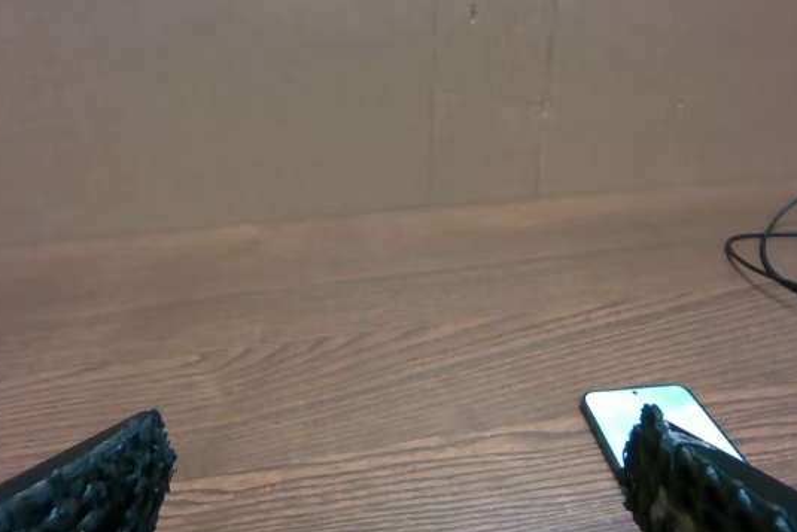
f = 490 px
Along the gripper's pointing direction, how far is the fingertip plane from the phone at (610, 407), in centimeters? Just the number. 17.5
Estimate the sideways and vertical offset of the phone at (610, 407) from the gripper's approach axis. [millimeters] 134 to the right / 149 down
